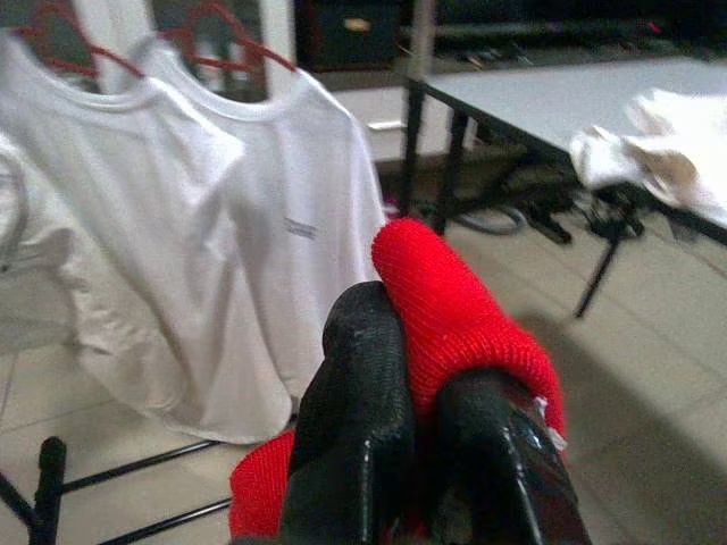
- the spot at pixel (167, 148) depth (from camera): 47.4 cm
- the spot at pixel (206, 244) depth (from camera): 51.7 cm
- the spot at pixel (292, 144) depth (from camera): 53.1 cm
